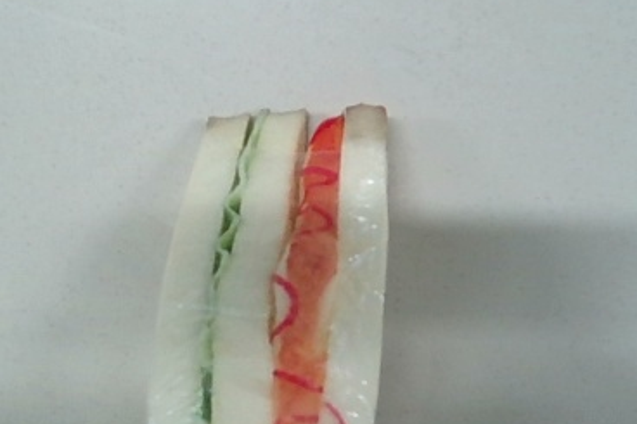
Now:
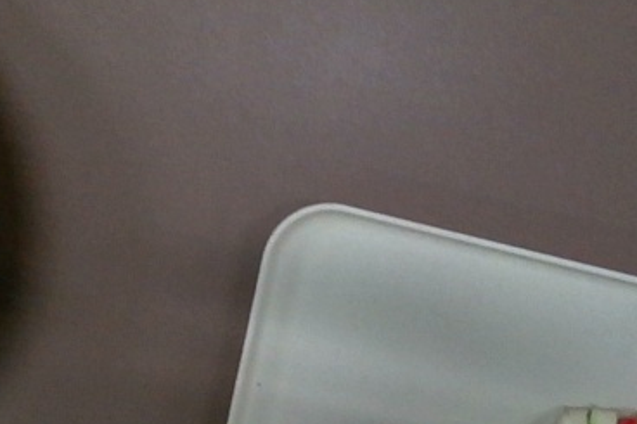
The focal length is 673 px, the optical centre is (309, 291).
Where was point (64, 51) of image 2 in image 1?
out of view
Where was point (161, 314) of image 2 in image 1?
out of view
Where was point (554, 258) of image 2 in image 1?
out of view
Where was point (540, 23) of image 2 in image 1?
out of view
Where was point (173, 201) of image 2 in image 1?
out of view
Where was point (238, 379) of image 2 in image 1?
out of view
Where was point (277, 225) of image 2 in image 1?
out of view
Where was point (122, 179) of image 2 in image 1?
out of view
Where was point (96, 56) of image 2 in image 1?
out of view
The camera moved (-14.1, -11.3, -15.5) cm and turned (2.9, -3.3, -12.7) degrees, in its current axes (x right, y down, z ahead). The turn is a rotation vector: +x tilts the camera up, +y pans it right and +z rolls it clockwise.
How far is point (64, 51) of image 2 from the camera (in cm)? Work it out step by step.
In image 1: out of view, so can't triangulate
Depth by eye ≈ 33.7 cm
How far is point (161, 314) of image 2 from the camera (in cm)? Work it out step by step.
In image 1: out of view, so can't triangulate
Depth by eye ≈ 35.9 cm
